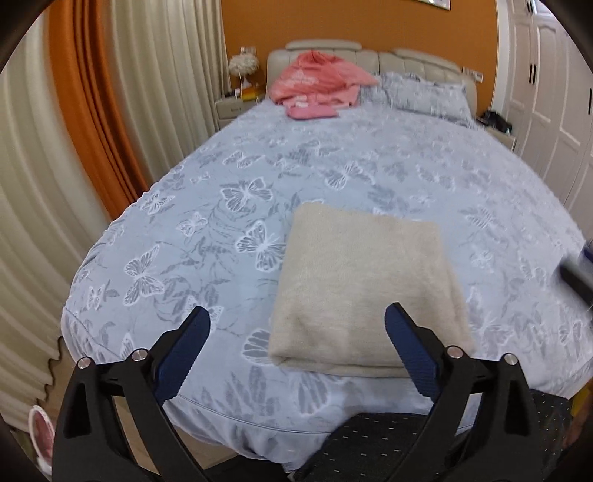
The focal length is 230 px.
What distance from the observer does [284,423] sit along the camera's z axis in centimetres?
20.8

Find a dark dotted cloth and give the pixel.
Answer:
[389, 441]

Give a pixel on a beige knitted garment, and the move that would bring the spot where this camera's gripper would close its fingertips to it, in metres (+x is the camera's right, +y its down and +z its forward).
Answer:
(361, 289), offset (0.076, 0.021, 0.120)

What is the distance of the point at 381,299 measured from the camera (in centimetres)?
24.1

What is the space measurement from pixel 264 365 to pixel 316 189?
39.1 centimetres

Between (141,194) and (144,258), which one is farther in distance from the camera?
(141,194)

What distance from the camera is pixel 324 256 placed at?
0.940ft

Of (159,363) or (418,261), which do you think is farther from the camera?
(418,261)

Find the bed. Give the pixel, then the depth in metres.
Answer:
(371, 171), 0.581 metres

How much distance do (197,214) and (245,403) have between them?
0.398 m

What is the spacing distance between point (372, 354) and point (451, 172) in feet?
2.168

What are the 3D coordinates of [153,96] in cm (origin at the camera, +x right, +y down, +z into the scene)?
(-91.4, -92.8, 103.2)

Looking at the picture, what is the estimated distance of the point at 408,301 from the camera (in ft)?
0.777

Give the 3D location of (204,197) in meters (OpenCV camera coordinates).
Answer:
(-0.225, -0.107, 0.524)

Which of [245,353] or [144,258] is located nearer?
[245,353]

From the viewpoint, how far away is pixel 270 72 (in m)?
1.513

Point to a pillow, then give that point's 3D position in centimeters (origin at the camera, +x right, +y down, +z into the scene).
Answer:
[426, 96], at (87.8, -96.7, 111.8)

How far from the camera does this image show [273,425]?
0.209 m

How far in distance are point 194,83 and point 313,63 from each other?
0.922 m

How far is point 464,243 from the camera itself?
37.6 centimetres

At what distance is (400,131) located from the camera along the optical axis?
0.848m
